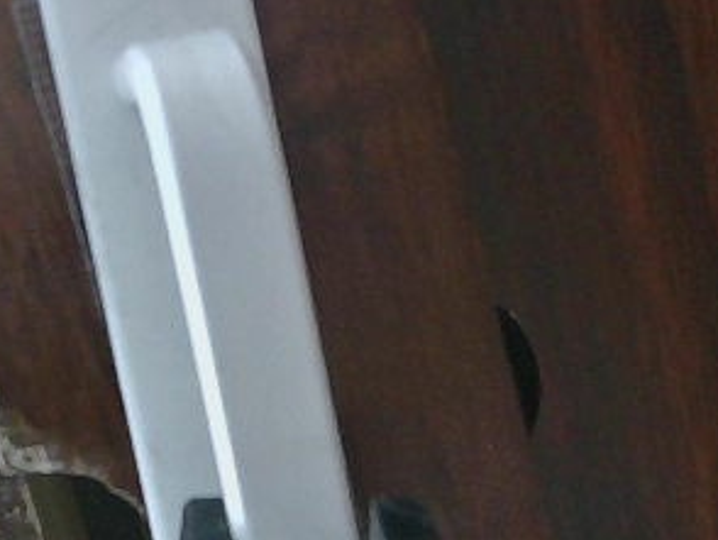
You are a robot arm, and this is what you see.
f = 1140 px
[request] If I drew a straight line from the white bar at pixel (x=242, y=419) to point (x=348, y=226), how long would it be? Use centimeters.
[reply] Approximately 4.7 centimeters.
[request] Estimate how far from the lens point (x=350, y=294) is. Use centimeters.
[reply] Approximately 17.4 centimeters.
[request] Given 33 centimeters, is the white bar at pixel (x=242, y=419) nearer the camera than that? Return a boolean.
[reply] true
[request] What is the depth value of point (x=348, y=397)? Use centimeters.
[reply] Roughly 17.8 centimeters from the viewpoint.
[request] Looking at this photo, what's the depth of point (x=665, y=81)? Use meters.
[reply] I'd say 0.235 meters.
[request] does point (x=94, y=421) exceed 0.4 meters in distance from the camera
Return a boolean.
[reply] false
